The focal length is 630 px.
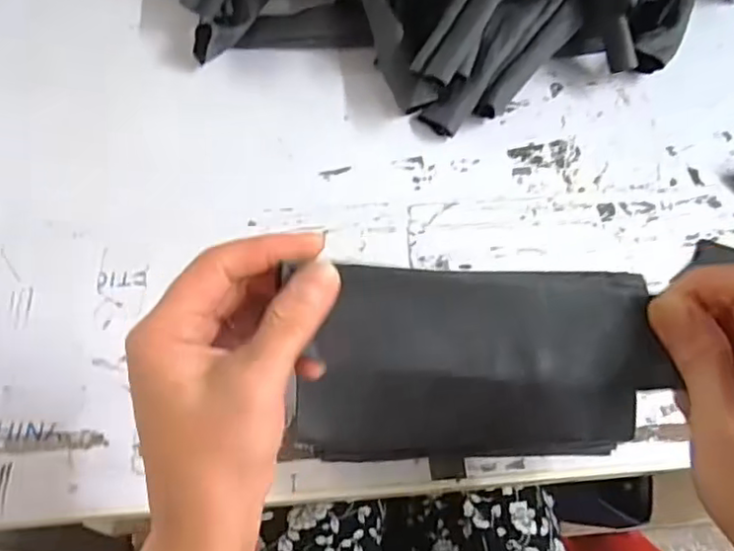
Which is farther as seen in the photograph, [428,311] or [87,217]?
[87,217]

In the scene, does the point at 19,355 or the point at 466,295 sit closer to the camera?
the point at 466,295

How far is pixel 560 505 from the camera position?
2.572 ft

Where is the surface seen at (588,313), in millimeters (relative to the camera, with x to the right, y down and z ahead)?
(97, 17, 275)

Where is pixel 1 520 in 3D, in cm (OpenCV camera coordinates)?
(-22.0, 14.8, 38.1)

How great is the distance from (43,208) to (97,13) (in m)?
0.221

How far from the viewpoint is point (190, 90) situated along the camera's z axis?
0.546 m

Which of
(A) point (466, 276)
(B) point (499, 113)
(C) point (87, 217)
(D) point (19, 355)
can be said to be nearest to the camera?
(A) point (466, 276)

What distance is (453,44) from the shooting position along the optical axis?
1.599ft

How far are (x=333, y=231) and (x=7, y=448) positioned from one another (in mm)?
257

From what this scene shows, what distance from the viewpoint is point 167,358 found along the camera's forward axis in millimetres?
246

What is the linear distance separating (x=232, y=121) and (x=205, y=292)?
1.013 ft

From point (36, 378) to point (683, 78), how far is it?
0.562 metres

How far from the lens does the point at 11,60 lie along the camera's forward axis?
548mm

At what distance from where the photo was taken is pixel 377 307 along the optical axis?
0.277m

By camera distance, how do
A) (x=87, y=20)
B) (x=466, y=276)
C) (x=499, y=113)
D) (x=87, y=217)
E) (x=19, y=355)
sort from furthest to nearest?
(x=87, y=20) > (x=499, y=113) > (x=87, y=217) > (x=19, y=355) > (x=466, y=276)

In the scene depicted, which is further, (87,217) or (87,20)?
(87,20)

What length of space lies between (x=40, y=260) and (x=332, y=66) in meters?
0.287

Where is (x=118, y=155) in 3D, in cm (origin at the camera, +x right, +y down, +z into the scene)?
(-19.9, -9.6, 50.7)

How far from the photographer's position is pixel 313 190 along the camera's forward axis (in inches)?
19.46

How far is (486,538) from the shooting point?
0.510 m

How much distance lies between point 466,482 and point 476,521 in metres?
0.147

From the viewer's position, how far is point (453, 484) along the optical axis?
1.280 feet
